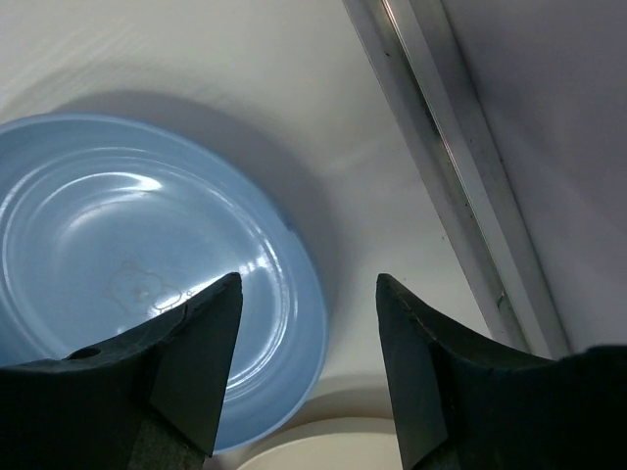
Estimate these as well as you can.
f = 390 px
1. L/R offset to the metal edge rail at pixel (459, 176) from the tips?
Right by 3.0 inches
2. What advance is still needed to bring the fingertips level with the metal edge rail at pixel (459, 176)?
~2.6 inches
